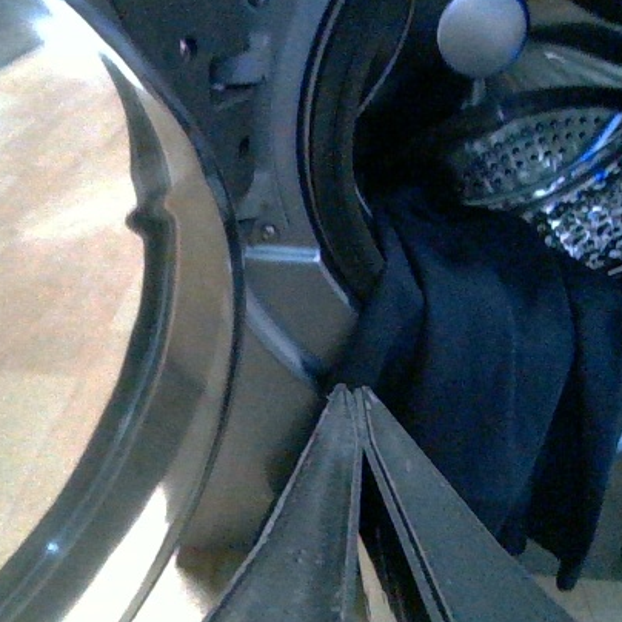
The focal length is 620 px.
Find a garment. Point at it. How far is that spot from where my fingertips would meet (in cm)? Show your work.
Where the fingertips would meet: pixel (346, 405), depth ≈ 10.2 cm
Garment: pixel (493, 362), depth ≈ 45.9 cm
Ahead = object depth - fingertip depth = 45.9 - 10.2 = 35.7 cm
Right of the fingertips ≈ 14.6 cm
Down from the fingertips ≈ 3.3 cm
Distance = √(ahead² + right² + down²) = √(35.7² + 14.6² + 3.3²) = 38.7 cm
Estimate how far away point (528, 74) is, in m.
0.765
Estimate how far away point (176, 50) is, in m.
0.269
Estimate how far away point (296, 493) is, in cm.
7.2
